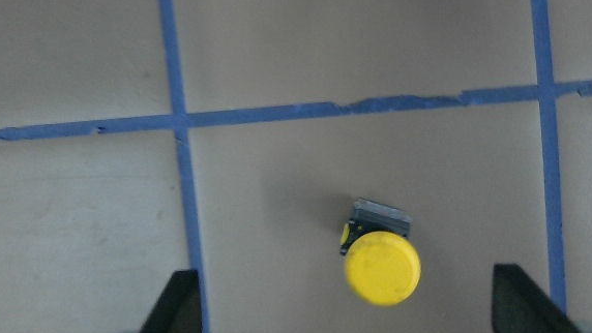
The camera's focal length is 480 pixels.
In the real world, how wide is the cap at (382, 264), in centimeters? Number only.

3.8

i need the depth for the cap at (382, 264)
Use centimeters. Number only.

24.8

